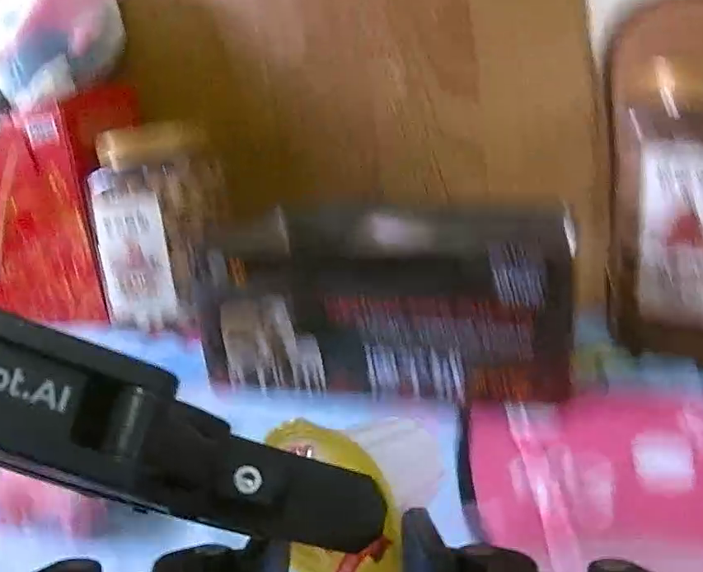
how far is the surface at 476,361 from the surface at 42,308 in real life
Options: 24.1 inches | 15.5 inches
15.5 inches

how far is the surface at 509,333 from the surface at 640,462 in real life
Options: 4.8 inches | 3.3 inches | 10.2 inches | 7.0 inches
3.3 inches

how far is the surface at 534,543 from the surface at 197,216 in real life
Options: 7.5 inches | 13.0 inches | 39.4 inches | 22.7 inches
13.0 inches

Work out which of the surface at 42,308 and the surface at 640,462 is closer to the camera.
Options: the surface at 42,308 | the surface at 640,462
the surface at 640,462

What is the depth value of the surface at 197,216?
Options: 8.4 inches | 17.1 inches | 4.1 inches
17.1 inches

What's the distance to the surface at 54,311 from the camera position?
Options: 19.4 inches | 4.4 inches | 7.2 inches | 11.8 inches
19.4 inches

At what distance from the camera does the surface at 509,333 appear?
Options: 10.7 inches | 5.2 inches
10.7 inches

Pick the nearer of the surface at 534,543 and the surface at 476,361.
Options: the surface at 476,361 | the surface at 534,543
the surface at 534,543

